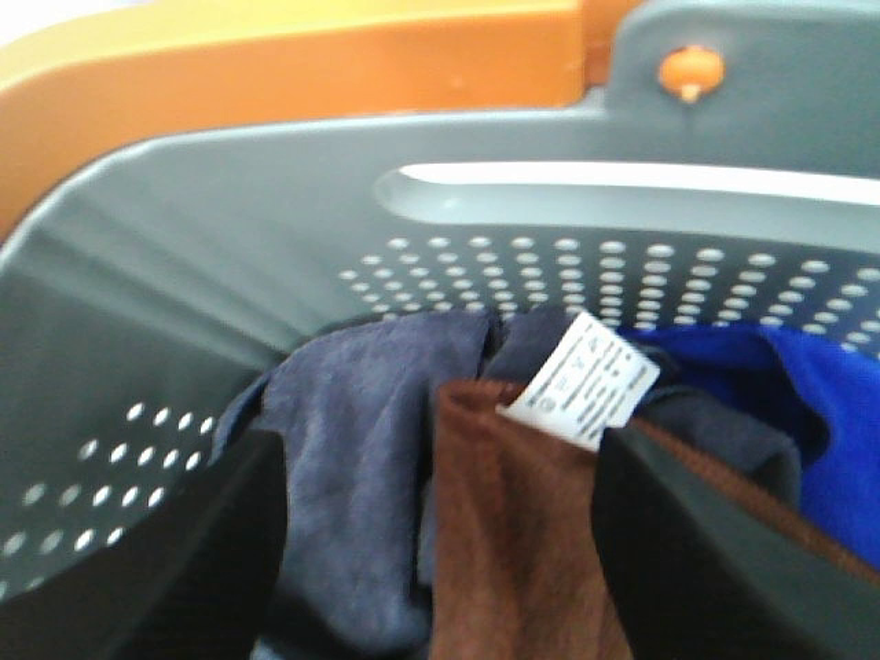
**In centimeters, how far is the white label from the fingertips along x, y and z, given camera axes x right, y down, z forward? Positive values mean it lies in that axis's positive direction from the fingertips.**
(3.5, -1.1, 4.9)

